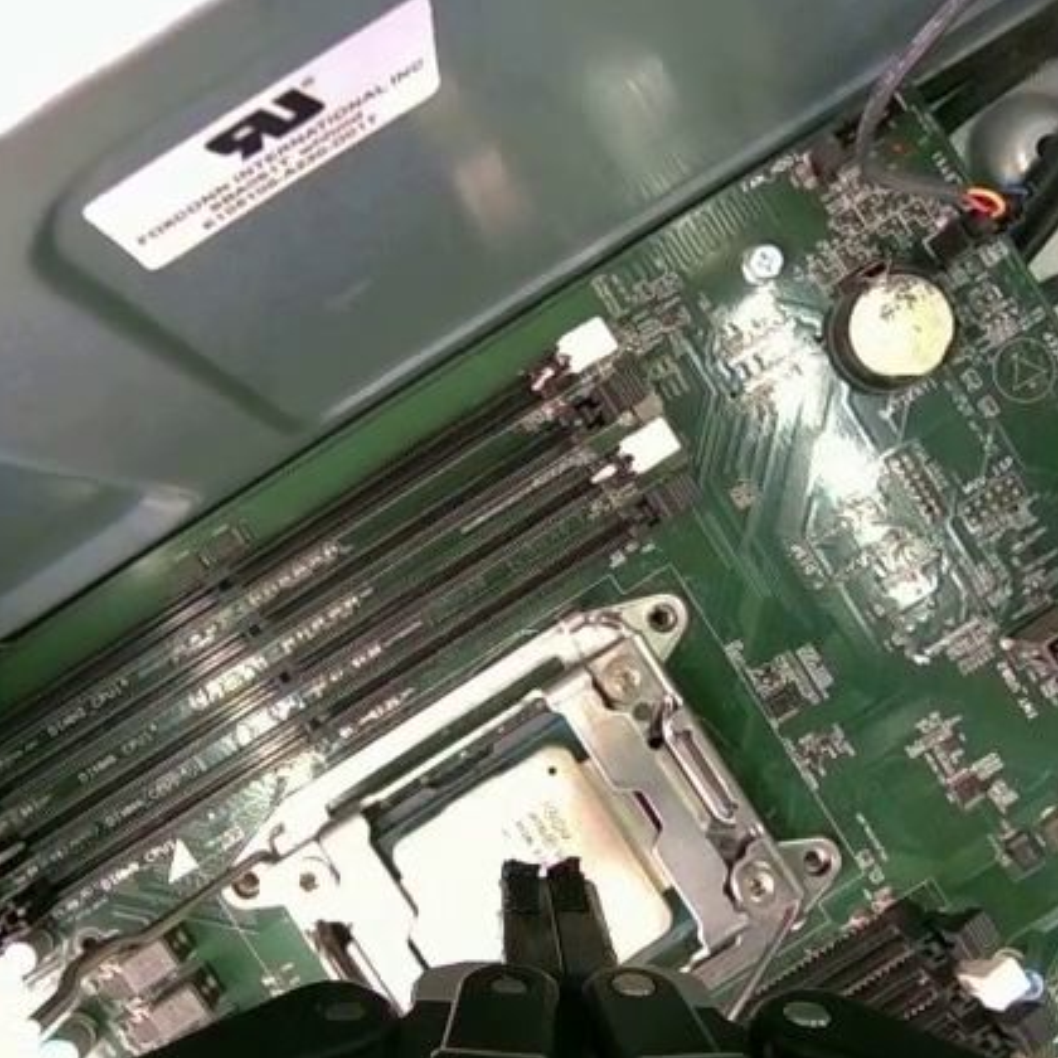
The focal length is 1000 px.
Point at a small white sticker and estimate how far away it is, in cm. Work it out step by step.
Location: (369, 79)
Endpoints: (115, 241), (432, 39)
Size in pixels = √((432 - 115)² + (241 - 39)²) = 376 px
True size ≈ 3.0 cm
Depth = focal length · true size / size in pixels = 1000 · 3.0 / 376 = 8.0 cm
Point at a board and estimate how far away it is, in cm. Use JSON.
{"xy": [857, 557], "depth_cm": 19.5}
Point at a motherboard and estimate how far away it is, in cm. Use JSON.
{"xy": [772, 588], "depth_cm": 19.5}
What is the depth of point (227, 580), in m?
0.190
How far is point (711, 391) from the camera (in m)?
0.194
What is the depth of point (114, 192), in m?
0.073
